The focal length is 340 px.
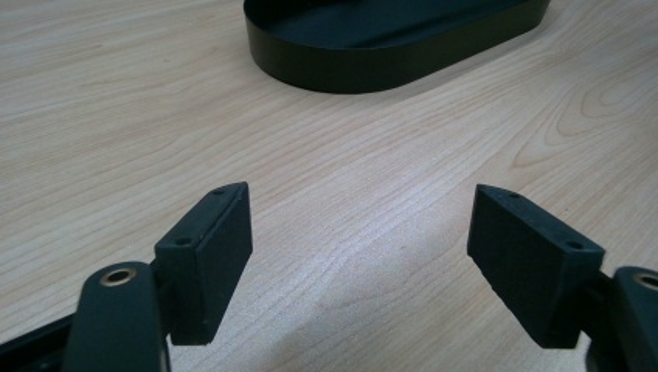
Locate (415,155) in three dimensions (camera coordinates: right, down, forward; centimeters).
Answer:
(4.8, -1.6, 18.4)

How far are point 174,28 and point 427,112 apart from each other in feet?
0.751

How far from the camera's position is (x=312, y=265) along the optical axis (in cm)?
14.0

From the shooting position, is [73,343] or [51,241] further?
[51,241]

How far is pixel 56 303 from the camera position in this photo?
0.127 m

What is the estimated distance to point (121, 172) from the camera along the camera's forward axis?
0.174 m

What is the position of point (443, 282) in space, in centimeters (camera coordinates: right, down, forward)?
(4.6, 3.9, 13.5)

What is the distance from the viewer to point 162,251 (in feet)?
0.217

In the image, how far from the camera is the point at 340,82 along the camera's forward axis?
0.717ft

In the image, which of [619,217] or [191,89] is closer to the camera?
[619,217]

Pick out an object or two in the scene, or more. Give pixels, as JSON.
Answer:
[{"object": "tray", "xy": [388, 47]}]

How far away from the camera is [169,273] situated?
0.067m

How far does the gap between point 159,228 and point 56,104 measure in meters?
0.134

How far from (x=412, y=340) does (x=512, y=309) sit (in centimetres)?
4.9

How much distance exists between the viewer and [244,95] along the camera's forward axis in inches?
8.77

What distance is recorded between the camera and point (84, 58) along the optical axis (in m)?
0.253

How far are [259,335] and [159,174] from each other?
102 mm

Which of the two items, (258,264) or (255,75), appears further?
(255,75)
